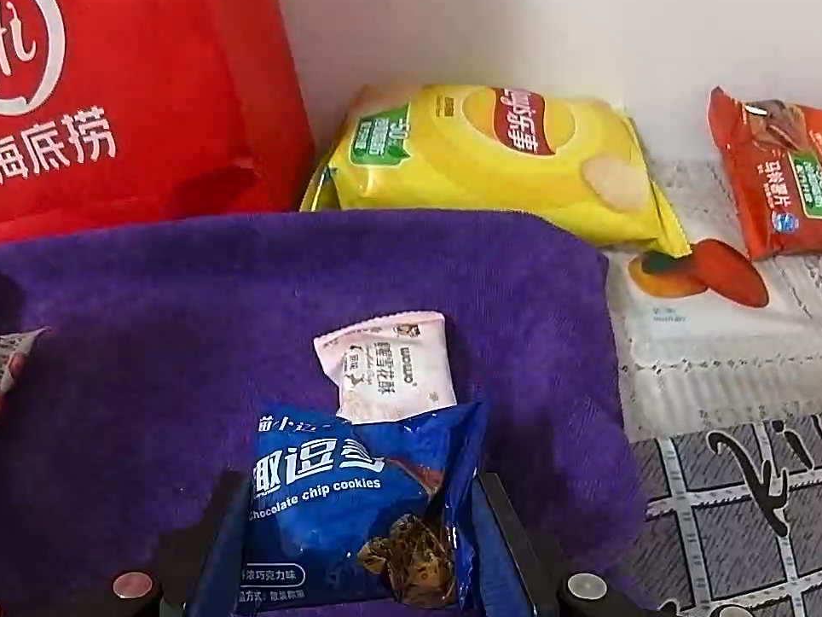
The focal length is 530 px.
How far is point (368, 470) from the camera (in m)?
0.110
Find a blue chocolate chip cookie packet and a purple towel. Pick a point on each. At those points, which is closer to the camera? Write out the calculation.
Blue chocolate chip cookie packet: pixel (356, 511), depth: about 10.5 cm
Purple towel: pixel (181, 327), depth: about 23.5 cm
Comparison: 10.5 < 23.5
Closer: blue chocolate chip cookie packet
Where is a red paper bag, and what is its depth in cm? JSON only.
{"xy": [58, 7], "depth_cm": 15.9}
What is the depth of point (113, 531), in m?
0.170
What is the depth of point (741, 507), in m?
0.142
